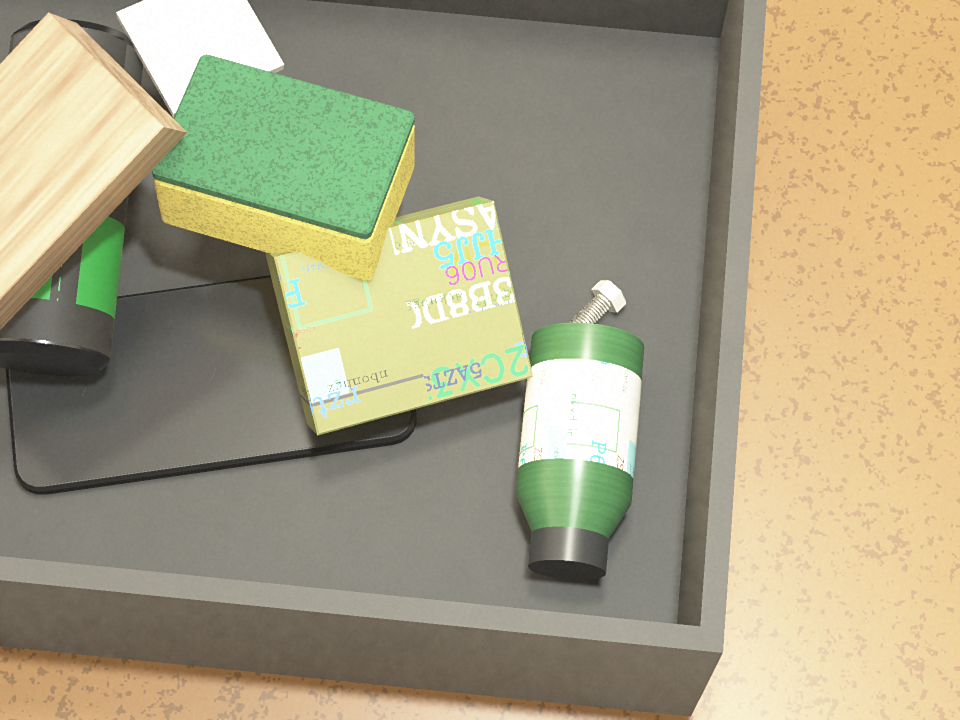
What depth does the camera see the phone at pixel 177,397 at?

886 mm

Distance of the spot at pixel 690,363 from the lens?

900 mm

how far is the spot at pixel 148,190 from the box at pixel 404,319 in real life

145 mm

